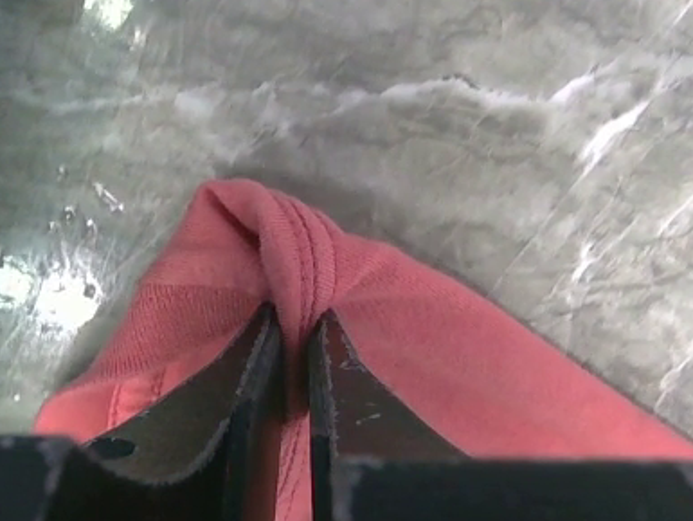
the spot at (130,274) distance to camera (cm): 16
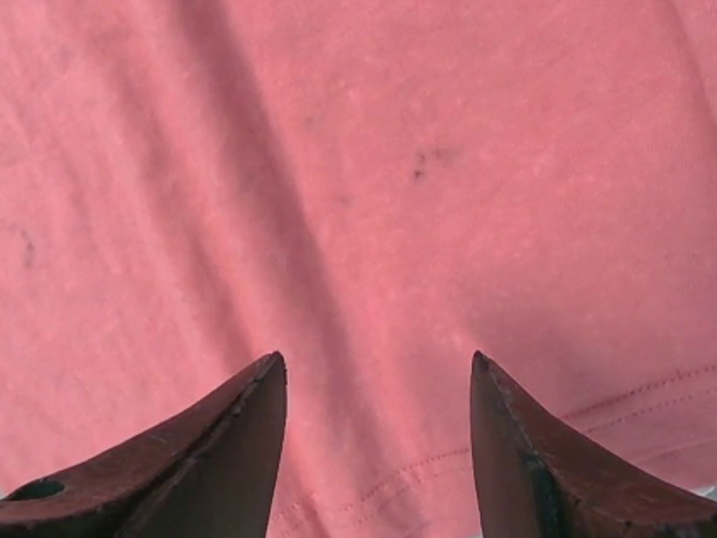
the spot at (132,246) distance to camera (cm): 23
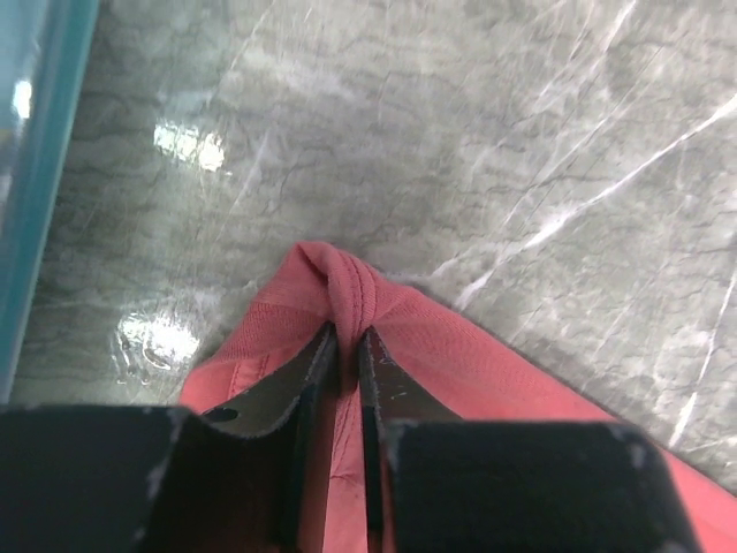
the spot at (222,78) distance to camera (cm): 14
